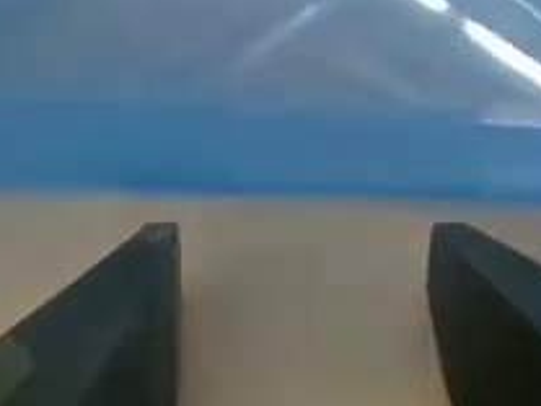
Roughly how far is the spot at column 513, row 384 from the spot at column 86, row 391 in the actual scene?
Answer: 0.044 m
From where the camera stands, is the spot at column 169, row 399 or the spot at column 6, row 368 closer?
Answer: The spot at column 6, row 368
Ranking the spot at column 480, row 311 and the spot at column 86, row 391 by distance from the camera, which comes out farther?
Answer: The spot at column 480, row 311
